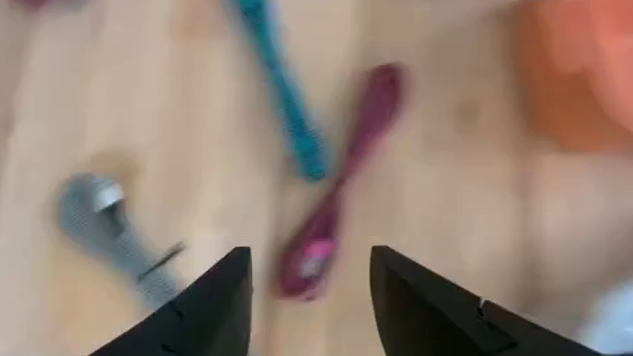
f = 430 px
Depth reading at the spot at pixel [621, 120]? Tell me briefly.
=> Maybe 24.0 centimetres.
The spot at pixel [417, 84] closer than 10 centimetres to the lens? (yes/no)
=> no
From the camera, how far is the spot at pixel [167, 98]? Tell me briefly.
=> The camera is 28.4 centimetres from the spot at pixel [167, 98].
